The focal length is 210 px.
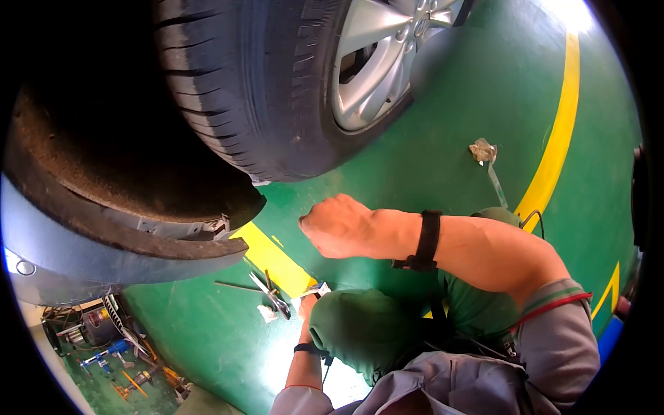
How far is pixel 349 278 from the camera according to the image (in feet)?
2.075

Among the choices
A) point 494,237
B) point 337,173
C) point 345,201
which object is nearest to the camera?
point 494,237

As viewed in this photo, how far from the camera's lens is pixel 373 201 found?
1.954ft

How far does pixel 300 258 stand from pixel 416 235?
0.517 meters

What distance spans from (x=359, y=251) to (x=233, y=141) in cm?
18.6

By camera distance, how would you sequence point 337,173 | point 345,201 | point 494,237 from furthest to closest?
1. point 337,173
2. point 345,201
3. point 494,237

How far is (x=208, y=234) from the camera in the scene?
0.275m

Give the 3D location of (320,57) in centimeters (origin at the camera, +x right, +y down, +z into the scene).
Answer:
(-0.3, -9.8, 12.5)

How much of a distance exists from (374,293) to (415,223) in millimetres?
196

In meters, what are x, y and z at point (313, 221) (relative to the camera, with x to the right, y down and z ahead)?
(-0.015, 0.032, 0.280)

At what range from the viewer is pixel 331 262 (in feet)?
2.146

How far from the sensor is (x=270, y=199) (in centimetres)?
67.9

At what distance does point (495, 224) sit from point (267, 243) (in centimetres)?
65.2

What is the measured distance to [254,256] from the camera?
706mm

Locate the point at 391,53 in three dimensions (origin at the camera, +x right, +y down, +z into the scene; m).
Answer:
(0.098, -0.211, 0.246)

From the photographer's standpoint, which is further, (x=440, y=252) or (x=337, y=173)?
(x=337, y=173)

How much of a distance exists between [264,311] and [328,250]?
1.872ft

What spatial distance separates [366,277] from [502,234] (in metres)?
0.492

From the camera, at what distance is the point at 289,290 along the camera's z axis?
26.94 inches

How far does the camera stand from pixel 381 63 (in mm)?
248

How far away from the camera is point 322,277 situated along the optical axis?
0.657m

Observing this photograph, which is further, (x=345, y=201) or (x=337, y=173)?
(x=337, y=173)
